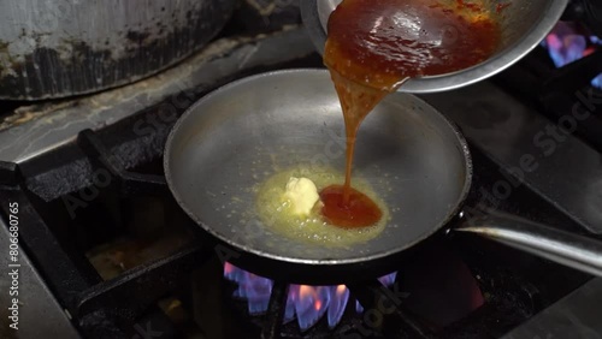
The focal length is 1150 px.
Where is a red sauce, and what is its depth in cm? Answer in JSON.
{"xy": [348, 209], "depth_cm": 98.7}
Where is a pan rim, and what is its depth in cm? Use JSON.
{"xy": [297, 259], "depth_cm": 85.3}
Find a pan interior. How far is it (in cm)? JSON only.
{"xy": [312, 140], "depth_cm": 107.3}
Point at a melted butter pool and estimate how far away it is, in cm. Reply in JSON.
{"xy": [314, 221], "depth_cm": 97.9}
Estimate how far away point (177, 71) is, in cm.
110.5
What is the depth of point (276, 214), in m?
0.989
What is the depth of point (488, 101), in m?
1.079
